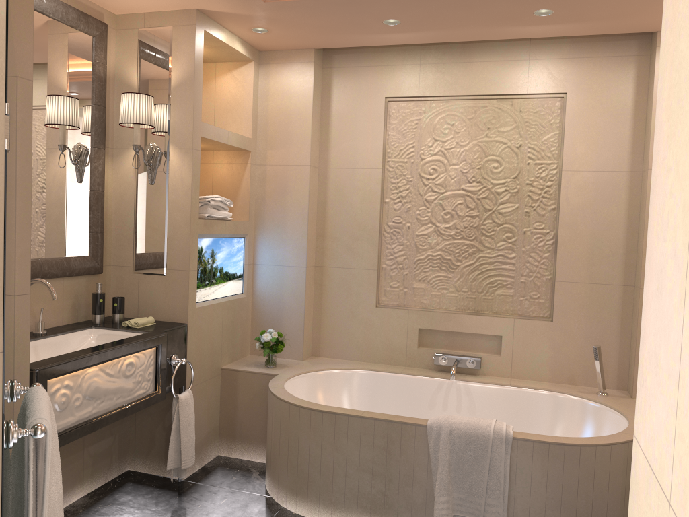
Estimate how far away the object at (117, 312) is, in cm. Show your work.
Opposite edges: (118, 296), (118, 325)
Real size ≈ 15.0 cm
Size in pixels = 325 - 296 = 29 px
Focal length ≈ 600 px
Distance = focal length · real size / size in pixels = 600 · 15.0 / 29 = 310.3 cm
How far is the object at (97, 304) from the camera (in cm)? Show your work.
Opposite edges: (99, 282), (98, 325)
Real size ≈ 22.1 cm
Size in pixels = √((99 - 98)² + (325 - 282)²) = 43 px
Distance = focal length · real size / size in pixels = 600 · 22.1 / 43 = 308.4 cm
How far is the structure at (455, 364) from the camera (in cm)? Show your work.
Opposite edges: (433, 362), (480, 367)
Real size ≈ 28.1 cm
Size in pixels = √((480 - 433)² + (367 - 362)²) = 47 px
Distance = focal length · real size / size in pixels = 600 · 28.1 / 47 = 358.7 cm
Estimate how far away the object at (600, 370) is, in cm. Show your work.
Opposite edges: (595, 346), (602, 395)
Real size ≈ 27.5 cm
Size in pixels = √((602 - 595)² + (395 - 346)²) = 49 px
Distance = focal length · real size / size in pixels = 600 · 27.5 / 49 = 336.7 cm
